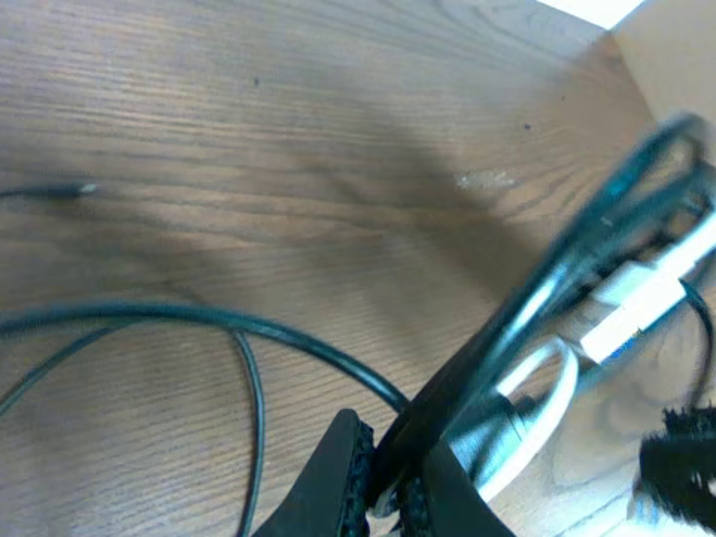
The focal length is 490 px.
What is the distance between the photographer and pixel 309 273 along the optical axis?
1.038 feet

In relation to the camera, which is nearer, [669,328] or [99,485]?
[99,485]

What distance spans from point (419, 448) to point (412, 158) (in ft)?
1.172

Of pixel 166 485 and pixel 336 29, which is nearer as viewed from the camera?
pixel 166 485

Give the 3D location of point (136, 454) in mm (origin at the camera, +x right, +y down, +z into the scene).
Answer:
(-103, 87, 231)

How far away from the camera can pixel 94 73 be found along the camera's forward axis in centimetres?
29.2

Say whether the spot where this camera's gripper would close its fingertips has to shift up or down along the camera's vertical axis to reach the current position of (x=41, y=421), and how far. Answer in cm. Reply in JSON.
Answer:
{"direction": "down", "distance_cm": 3.3}

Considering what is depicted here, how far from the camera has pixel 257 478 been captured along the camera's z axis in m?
0.253

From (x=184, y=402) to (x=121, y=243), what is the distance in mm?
90

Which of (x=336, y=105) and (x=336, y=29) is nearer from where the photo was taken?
(x=336, y=105)

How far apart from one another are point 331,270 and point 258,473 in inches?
5.19

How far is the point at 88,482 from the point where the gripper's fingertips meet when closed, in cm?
18.4

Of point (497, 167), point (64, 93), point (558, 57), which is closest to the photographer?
point (64, 93)

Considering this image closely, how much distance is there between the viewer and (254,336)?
281 mm

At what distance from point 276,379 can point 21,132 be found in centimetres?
18.6

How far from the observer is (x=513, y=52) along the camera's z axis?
586mm

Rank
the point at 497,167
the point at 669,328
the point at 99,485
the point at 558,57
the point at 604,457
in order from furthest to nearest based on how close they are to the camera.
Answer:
1. the point at 558,57
2. the point at 669,328
3. the point at 497,167
4. the point at 604,457
5. the point at 99,485

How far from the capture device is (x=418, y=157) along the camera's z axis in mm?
415

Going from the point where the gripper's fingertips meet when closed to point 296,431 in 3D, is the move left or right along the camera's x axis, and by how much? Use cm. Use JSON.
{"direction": "left", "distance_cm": 3.9}

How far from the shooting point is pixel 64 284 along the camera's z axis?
0.795 ft

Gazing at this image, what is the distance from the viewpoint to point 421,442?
78 millimetres

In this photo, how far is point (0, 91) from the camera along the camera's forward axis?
26.1cm

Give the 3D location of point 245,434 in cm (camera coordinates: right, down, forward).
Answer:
(-5.9, 8.8, 25.9)

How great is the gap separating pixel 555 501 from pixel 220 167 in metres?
0.337

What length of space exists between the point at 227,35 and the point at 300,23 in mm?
74

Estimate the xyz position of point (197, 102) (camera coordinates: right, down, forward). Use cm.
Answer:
(-10.4, -10.8, 32.1)

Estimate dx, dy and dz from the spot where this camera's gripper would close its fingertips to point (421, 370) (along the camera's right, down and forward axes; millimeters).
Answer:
(40, 37, 238)
